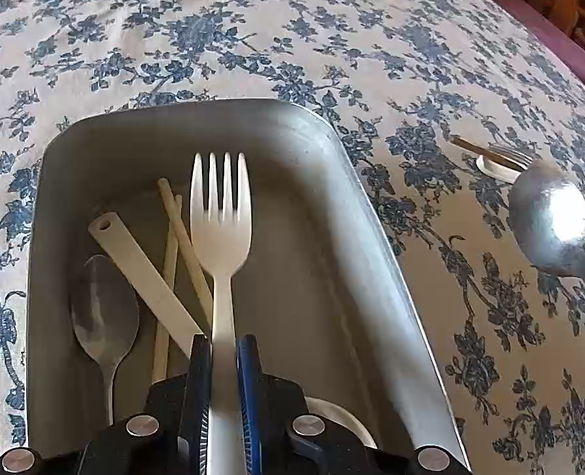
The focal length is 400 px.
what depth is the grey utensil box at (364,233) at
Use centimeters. About 15.3 cm from the camera.
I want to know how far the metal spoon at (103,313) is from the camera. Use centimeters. Roughly 15.7 cm from the viewpoint.
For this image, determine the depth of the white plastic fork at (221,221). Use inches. Roughly 6.1 in.
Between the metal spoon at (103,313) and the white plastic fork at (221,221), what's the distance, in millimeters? About 66 mm.
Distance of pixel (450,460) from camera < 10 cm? Yes
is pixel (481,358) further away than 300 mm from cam No
